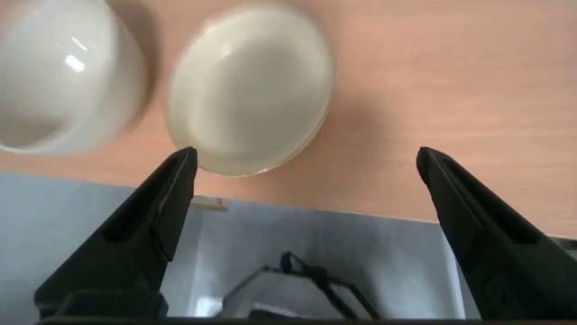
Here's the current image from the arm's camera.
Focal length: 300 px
Checking: how far is the shallow bowl at [251, 90] from my camera right now? Use a full sentence.
Answer: Looking through the camera, the shallow bowl at [251, 90] is about 27.4 cm away.
Checking: how far is the surface at [438, 282] from my camera right now? Use a full sentence.
Answer: Looking through the camera, the surface at [438, 282] is about 82.7 cm away.
Checking: how far is the surface at [548, 91] from my camera right now? Use a full sentence.
Answer: Looking through the camera, the surface at [548, 91] is about 20.1 cm away.
Checking: how far is the surface at [37, 132] from my camera right now? Use a full sentence.
Answer: Looking through the camera, the surface at [37, 132] is about 28.8 cm away.
Checking: how far is the surface at [517, 171] from my camera right now? Use a full sentence.
Answer: Looking through the camera, the surface at [517, 171] is about 19.3 cm away.
Checking: how far is the surface at [120, 157] from my camera right now? Use a full sentence.
Answer: Looking through the camera, the surface at [120, 157] is about 29.8 cm away.
Tell me the distance from the camera to the surface at [365, 288]. Use a full sentence.
Answer: Relative to the camera, the surface at [365, 288] sits at a depth of 89.2 cm.
Say the depth of the surface at [260, 61]. Use a full sentence.
Answer: The photo places the surface at [260, 61] at a depth of 28.1 cm.
